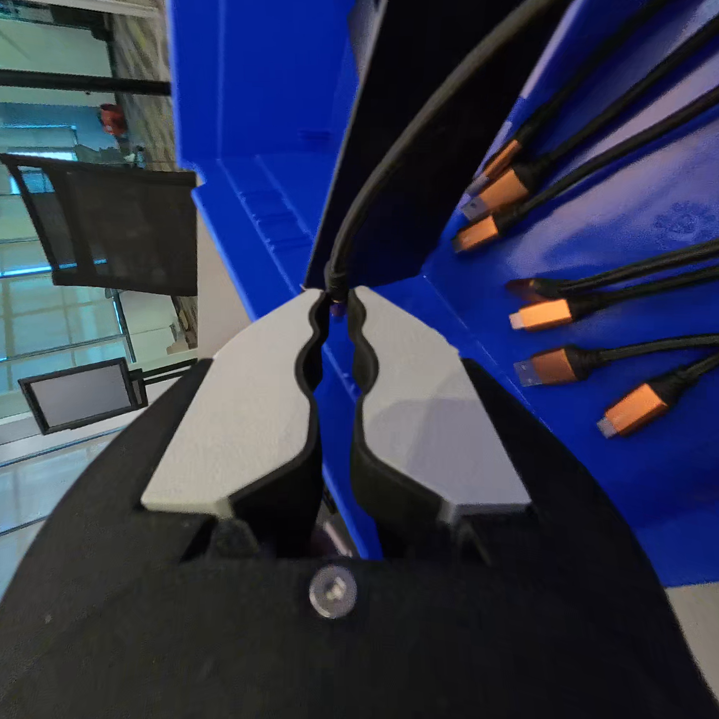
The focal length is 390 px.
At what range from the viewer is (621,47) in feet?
0.389

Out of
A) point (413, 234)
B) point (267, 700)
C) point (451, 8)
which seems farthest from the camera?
point (413, 234)

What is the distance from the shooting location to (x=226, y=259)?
0.195 metres

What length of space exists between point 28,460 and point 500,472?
568.4 centimetres

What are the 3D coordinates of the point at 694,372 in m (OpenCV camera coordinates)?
(0.104, 0.003, 0.128)

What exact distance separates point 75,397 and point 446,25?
1609 millimetres

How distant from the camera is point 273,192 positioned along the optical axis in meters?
0.230

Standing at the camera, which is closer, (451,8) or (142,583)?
(142,583)

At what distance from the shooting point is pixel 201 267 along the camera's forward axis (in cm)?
72.8

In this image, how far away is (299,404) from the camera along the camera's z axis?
3.22 inches

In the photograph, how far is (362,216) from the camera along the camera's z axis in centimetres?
10.4

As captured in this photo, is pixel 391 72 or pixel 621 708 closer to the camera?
pixel 621 708

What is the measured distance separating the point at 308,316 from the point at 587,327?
0.115 meters

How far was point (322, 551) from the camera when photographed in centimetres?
33.2

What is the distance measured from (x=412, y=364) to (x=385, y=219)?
8.7 centimetres

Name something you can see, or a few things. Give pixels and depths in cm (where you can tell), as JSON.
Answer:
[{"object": "black braided USB cable", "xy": [450, 98]}, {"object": "blue bin", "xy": [680, 221], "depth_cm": 12.3}]

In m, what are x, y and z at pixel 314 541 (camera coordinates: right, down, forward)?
(-0.040, 0.150, 0.340)

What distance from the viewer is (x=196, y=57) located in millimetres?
188
